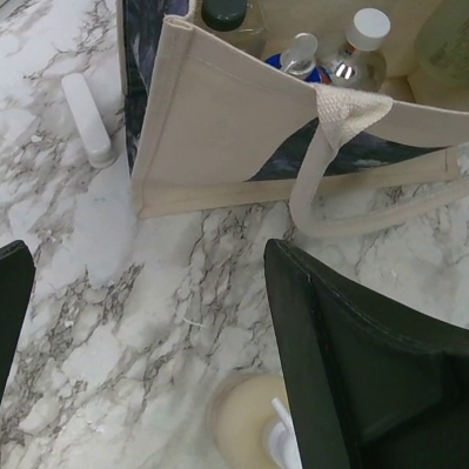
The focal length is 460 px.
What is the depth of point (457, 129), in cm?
24.1
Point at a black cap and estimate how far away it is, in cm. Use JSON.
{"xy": [225, 9], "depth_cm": 35.9}
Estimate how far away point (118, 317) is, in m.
0.449
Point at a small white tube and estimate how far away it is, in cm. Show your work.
Position in the image: (86, 116)
Opposite edges: (71, 73), (105, 165)
Size in pixels = sqrt((105 - 71)**2 + (165 - 73)**2) = 98 px
Actual size ~ 10.9 cm
Depth = focal length * actual size / size in pixels = 460 * 10.9 / 98 = 51.2 cm
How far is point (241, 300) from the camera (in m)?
0.458
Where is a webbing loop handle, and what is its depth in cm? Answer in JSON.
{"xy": [307, 189], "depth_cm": 27.7}
